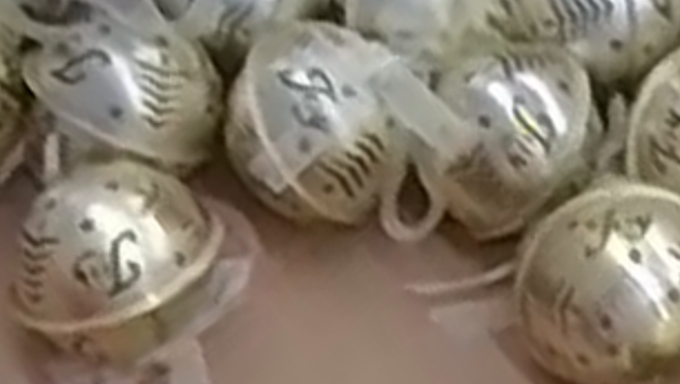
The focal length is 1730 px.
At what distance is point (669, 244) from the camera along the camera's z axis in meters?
0.467

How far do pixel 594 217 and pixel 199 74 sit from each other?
4.87 inches

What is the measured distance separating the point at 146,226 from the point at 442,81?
0.342 feet

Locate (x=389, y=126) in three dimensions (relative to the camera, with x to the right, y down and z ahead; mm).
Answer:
(14, -19, 500)

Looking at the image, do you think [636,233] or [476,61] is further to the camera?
[476,61]

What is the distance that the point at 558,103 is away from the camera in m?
0.496

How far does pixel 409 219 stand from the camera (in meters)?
0.515

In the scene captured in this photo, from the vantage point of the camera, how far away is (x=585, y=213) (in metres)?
0.472

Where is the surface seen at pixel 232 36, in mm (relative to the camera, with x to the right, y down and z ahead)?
(-32, -46, 518)

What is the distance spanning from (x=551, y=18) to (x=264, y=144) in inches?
4.02

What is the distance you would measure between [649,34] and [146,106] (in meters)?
0.152

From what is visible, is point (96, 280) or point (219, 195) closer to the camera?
point (96, 280)

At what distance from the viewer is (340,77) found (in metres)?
0.496

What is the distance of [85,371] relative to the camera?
0.494 metres

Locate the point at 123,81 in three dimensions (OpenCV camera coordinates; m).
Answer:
(-0.061, -0.031, 0.498)

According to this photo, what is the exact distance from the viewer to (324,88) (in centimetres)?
49.4

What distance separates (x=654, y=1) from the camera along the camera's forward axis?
525 millimetres

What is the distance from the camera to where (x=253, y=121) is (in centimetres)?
50.0

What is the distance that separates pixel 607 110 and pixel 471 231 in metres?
0.062

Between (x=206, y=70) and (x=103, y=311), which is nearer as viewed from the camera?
(x=103, y=311)
